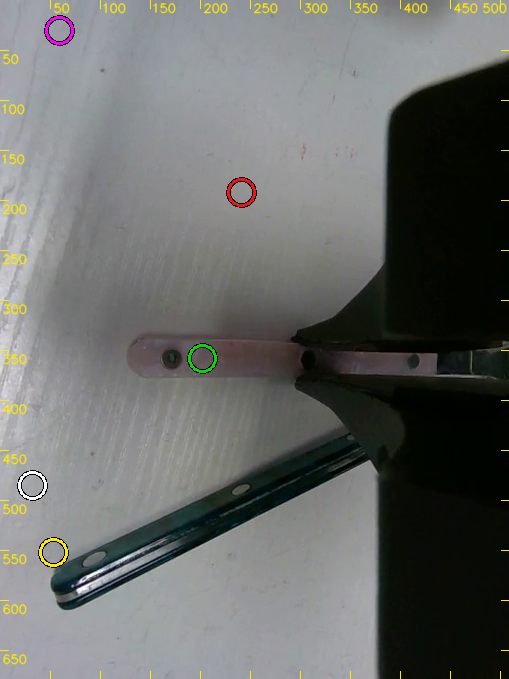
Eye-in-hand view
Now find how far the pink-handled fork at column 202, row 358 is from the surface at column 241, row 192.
5.6 centimetres

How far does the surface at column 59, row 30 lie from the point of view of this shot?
11.2 centimetres

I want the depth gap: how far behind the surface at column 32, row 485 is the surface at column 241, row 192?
2.5 centimetres

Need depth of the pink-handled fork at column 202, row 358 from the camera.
12.6 centimetres

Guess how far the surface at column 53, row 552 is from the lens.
11.5 centimetres

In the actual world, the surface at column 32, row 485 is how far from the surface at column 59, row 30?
12.4 centimetres

